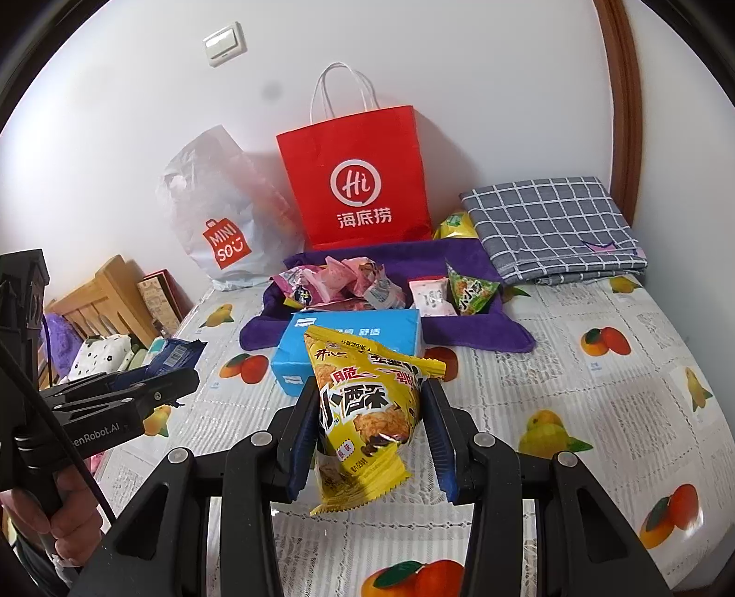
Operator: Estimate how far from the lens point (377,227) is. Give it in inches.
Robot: 19.4 in.
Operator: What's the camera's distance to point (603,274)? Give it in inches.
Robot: 14.1 in.
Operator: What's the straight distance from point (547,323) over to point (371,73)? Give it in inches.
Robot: 20.0 in.
